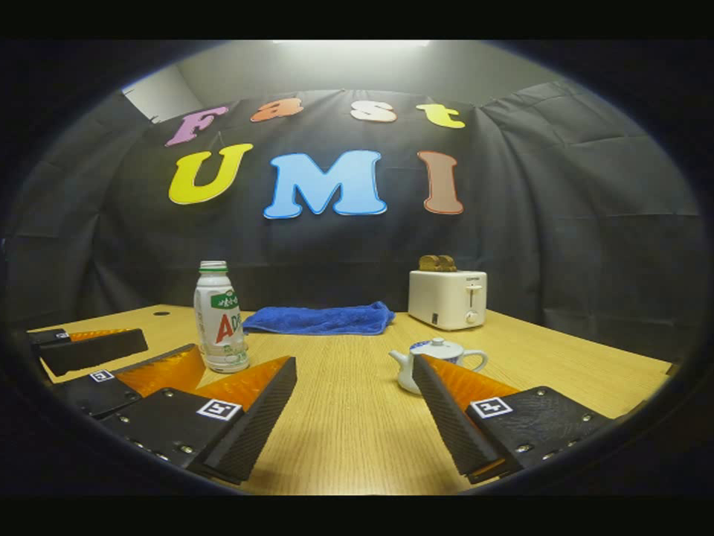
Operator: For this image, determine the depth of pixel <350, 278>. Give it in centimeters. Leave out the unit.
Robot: 67.8
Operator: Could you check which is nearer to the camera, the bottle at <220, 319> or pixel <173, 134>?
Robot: bottle at <220, 319>
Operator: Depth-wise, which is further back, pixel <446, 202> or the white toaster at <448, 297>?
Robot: pixel <446, 202>
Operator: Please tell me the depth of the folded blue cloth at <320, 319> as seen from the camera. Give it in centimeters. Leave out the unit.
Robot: 51.0
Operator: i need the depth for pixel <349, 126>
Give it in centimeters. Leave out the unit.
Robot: 71.3
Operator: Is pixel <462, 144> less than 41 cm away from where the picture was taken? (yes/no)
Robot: no
